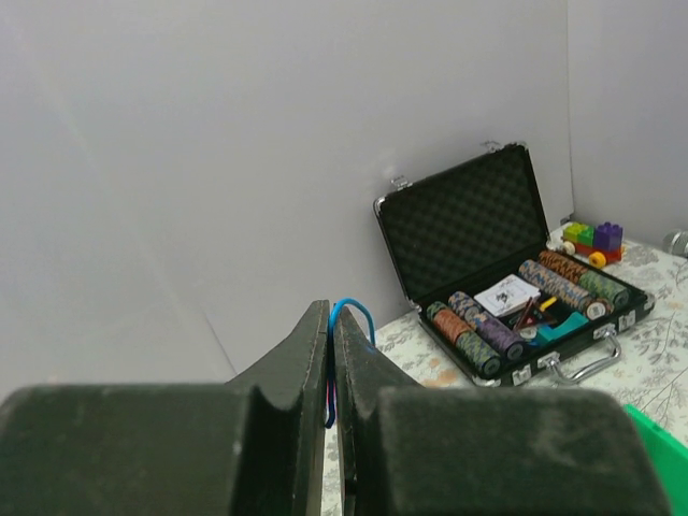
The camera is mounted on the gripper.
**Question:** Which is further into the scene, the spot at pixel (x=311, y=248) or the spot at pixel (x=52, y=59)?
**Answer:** the spot at pixel (x=311, y=248)

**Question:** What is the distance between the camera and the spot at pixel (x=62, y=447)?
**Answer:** 1.2 inches

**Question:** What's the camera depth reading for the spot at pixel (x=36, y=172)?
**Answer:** 20.7 inches

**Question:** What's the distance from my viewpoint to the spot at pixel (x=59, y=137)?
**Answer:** 20.6 inches

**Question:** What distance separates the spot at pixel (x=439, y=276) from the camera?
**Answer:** 30.1 inches

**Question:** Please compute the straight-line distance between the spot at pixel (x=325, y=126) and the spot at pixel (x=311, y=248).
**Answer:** 7.8 inches

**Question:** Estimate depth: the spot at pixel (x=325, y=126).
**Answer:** 25.7 inches

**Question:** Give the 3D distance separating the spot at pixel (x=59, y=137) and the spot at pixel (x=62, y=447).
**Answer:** 24.3 inches

